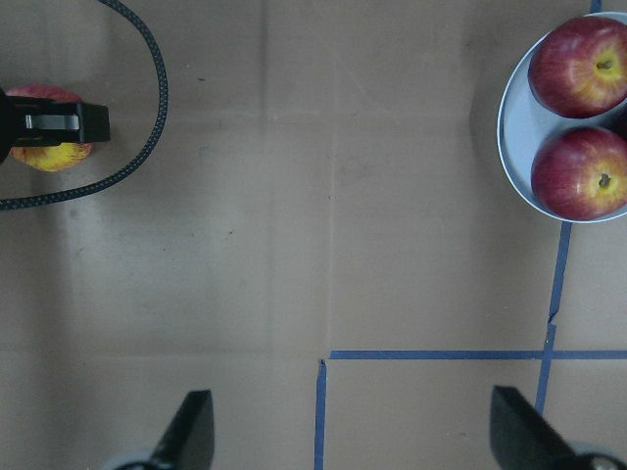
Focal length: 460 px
<question>For a student exercise: find the displacement, in the gripper frame, from the fingertips to the apple at [580, 165]. Use m. A rough figure will do. Tell me briefly.</question>
<answer>Should be 0.20 m right, 0.09 m up and 0.22 m forward.</answer>
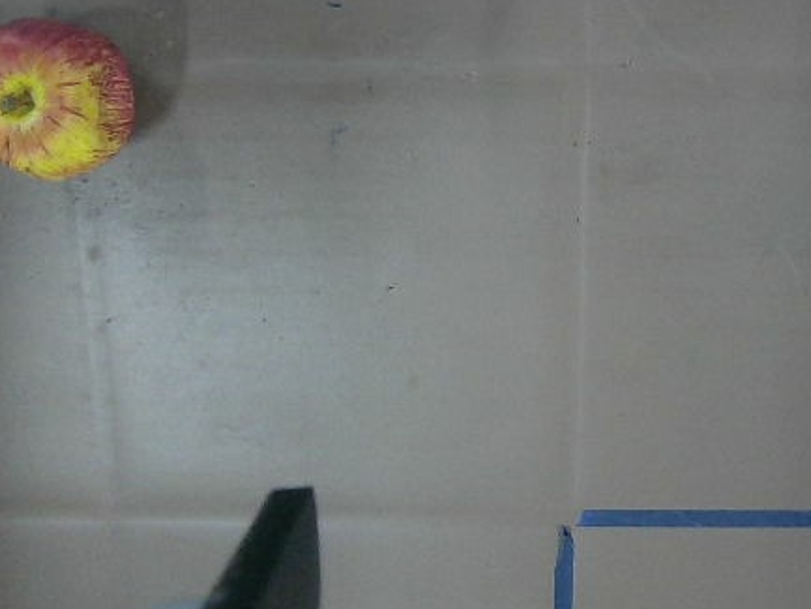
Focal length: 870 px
<question>For a student exercise: find the displacement, in the gripper frame, from the fingertips to the apple at [42, 92]. Use m. A rough figure will do. Tell me briefly.</question>
<answer>Should be 0.21 m left, 0.08 m up and 0.21 m forward.</answer>
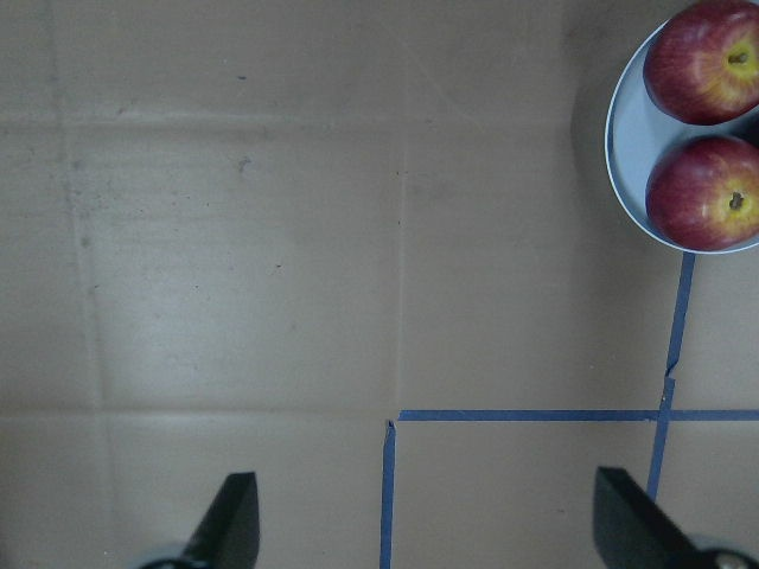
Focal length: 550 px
<question>For a student exercise: find the displacement, in the gripper frame, from the fingertips to the apple at [702, 192]. Use m. A rough figure will do. Tell me briefly.</question>
<answer>Should be 0.20 m right, 0.10 m up and 0.22 m forward.</answer>
